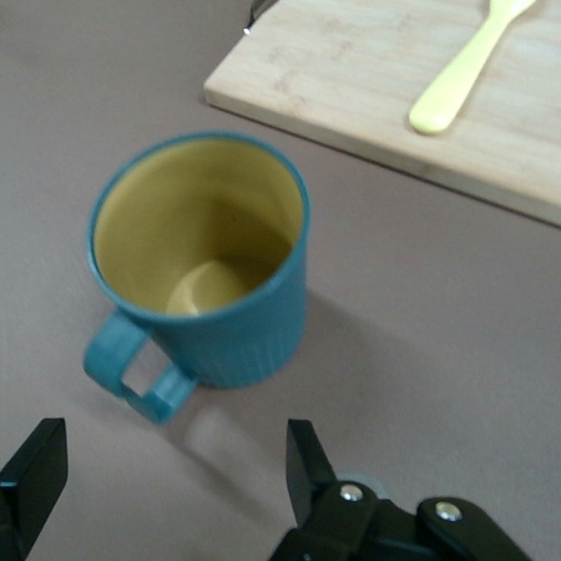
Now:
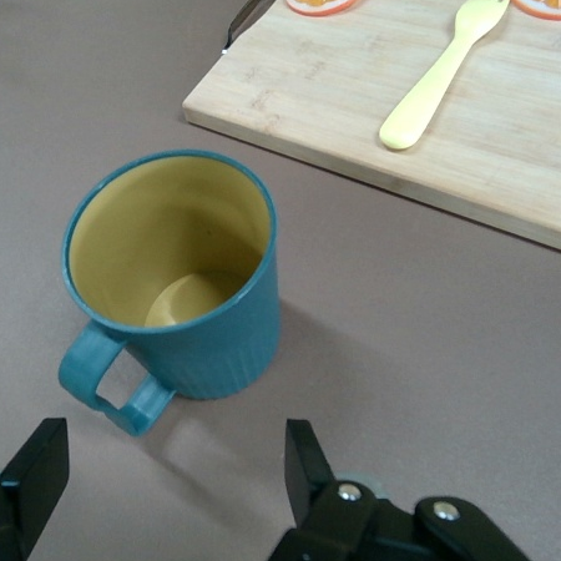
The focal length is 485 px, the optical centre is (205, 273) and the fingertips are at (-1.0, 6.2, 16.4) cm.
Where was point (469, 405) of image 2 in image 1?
[501, 398]
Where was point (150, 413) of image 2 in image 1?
[172, 401]
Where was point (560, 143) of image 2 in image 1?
out of view
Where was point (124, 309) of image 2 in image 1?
[146, 295]
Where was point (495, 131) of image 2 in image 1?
[532, 114]
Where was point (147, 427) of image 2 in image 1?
[170, 415]
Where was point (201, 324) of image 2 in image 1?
[230, 315]
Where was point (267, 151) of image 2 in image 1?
[290, 134]
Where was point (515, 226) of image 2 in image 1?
[551, 214]
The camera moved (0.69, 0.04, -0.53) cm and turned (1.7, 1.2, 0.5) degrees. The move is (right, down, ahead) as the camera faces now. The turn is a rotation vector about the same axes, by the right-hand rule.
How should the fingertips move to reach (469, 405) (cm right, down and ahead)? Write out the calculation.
In image 1: (501, 398)
Lens distortion: small
Corrected for the turn = (501, 398) rotated by (-1.7, -1.2, -0.5) degrees = (491, 409)
Parallax in x = 491 - 469 = 22 px
Pixels from centre = 491 - 205 = 286 px
Depth = (focal length * move right - pixels from centre * move ahead) / parallax = (485 * 0.69 - 286 * (-0.53)) / 22 = (334.65 - (-151.58)) / 22 = 486.23 / 22 = 22.1 cm
Right of the camera = (x - centre x) * depth / focal length = (469 - 205) * 22.1 / 485 = 12.0 cm
Down from the camera = (y - centre y) * depth / focal length = (405 - 273) * 22.1 / 485 = 6.0 cm
Offset = (right, down, depth) - fingertips = (12.0, 6.0, 22.1) - (-1.0, 6.2, 16.4) = (13.0, -0.2, 5.7) cm
Between the fingers? no
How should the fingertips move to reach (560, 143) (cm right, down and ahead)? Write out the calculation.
In image 1: out of view, so can't triangulate
Depth ≈ 26.4 cm
Right of the camera ≈ 19.5 cm
Down from the camera ≈ -7.1 cm
Offset = (right, down, depth) - fingertips = (19.5, -7.1, 26.4) - (-1.0, 6.2, 16.4) = (20.5, -13.3, 10.0) cm
Between the fingers? no
